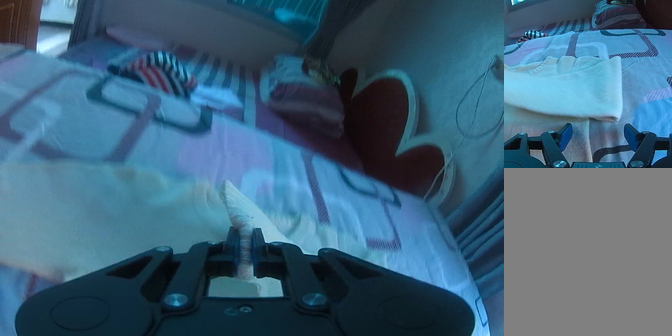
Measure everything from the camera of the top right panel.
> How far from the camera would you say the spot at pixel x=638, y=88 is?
22.2 centimetres
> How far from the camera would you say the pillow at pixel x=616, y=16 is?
114.6 centimetres
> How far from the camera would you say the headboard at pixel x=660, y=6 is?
98.4 centimetres
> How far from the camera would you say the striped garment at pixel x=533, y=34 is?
93.7 centimetres
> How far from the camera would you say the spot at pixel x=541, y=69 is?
29.5 centimetres
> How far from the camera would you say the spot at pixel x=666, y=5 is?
88.0 centimetres
